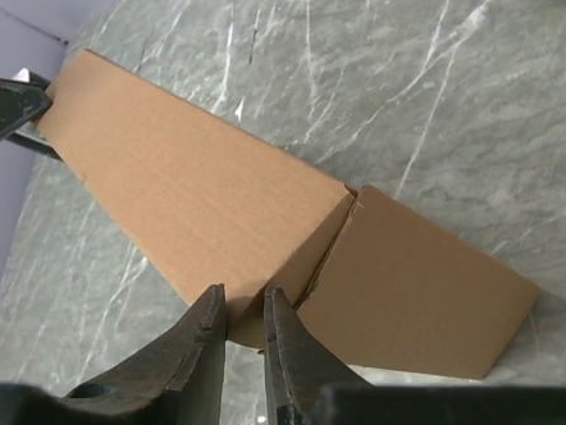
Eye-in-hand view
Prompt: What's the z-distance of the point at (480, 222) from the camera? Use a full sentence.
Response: The camera is separated from the point at (480, 222) by 31.6 centimetres.

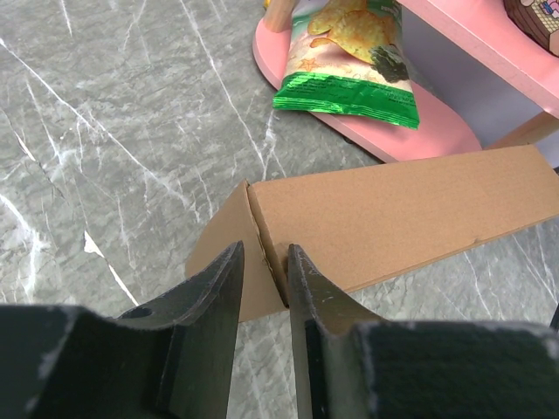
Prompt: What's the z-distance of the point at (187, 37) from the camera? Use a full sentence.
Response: The camera is separated from the point at (187, 37) by 43.5 centimetres.

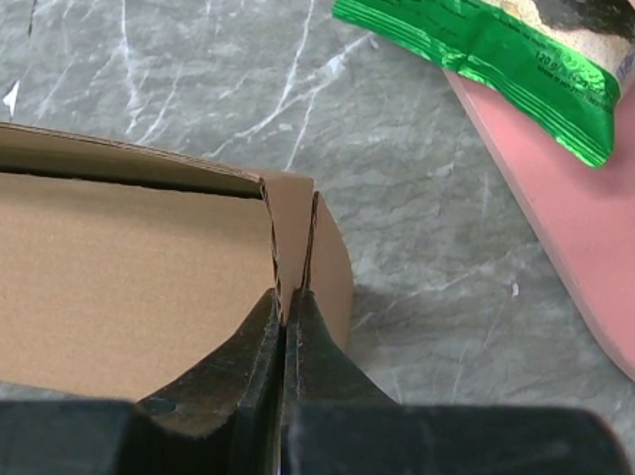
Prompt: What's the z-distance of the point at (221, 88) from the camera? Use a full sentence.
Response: The camera is separated from the point at (221, 88) by 38.6 centimetres.

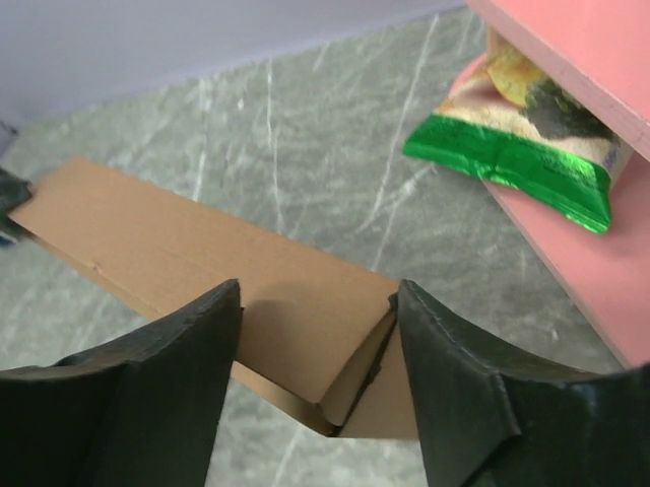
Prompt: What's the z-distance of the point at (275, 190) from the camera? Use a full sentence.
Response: The camera is separated from the point at (275, 190) by 45.9 centimetres.

